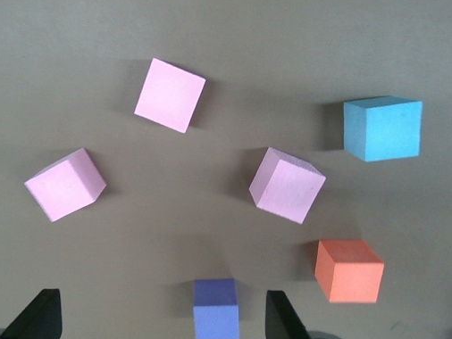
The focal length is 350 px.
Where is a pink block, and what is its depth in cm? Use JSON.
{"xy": [68, 186], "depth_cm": 40.4}
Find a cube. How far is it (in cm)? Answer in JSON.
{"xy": [216, 321], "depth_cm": 46.4}
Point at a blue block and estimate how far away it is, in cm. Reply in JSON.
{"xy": [381, 125], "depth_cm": 37.4}
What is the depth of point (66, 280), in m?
0.52
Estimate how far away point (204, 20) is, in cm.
39.9
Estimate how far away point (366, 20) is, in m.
0.40
